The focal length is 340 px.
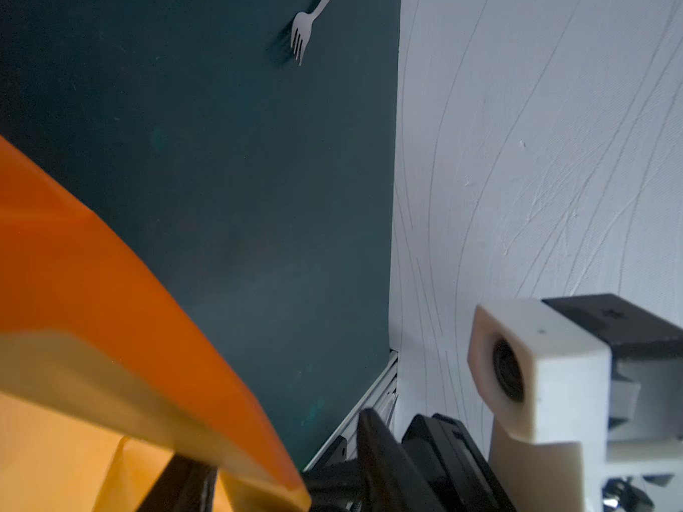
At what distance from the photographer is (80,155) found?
0.489 feet

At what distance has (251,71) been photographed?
0.242 metres

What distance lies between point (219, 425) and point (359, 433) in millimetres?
37

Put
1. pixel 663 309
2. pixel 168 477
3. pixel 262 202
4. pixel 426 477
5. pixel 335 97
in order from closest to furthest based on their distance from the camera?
pixel 168 477 → pixel 426 477 → pixel 262 202 → pixel 335 97 → pixel 663 309

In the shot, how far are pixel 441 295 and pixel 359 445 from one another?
51.4cm

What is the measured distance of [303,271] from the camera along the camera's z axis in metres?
0.343

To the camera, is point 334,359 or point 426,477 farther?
point 334,359

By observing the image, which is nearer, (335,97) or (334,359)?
(335,97)

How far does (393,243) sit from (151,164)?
0.461 m

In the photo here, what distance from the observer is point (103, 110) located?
0.155 metres

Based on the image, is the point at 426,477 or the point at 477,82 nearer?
the point at 426,477

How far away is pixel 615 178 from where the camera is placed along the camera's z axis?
1.510 feet

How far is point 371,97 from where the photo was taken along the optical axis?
16.64 inches

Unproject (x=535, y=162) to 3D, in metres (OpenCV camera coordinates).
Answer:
(0.253, -0.118, 0.490)

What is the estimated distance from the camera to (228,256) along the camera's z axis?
24.8 cm

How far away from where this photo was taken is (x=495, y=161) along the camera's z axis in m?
0.508

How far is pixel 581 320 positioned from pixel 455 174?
1.463 feet

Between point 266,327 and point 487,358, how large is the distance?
0.698ft

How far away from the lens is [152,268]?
19.3 cm

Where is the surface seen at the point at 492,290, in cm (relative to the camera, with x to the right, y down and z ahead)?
(22.3, 4.7, 55.5)

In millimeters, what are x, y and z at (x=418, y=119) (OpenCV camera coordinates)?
(113, -196, 534)

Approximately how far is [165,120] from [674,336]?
0.764ft

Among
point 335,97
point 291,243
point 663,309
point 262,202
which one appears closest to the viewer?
point 262,202
